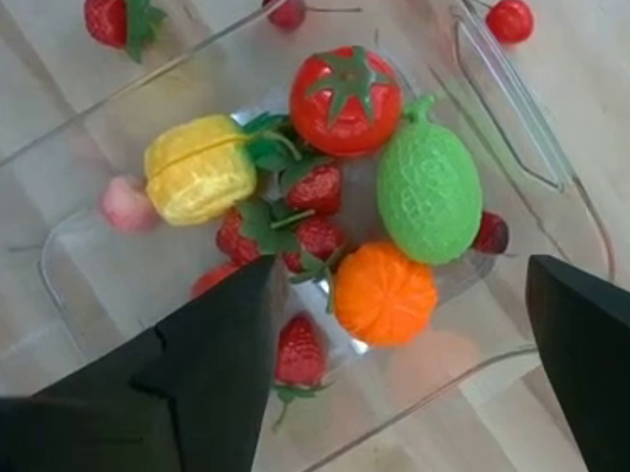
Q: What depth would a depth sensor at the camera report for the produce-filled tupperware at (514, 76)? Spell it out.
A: Thirty centimetres.
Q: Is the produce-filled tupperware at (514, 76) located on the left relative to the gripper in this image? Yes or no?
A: No.
